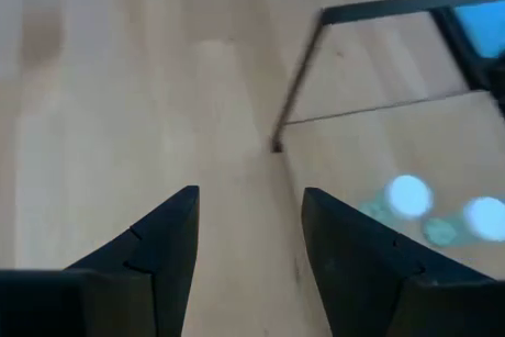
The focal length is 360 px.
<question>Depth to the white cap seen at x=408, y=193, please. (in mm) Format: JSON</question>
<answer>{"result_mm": 224}</answer>
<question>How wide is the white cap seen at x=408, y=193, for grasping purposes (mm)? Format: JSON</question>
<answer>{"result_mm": 27}</answer>
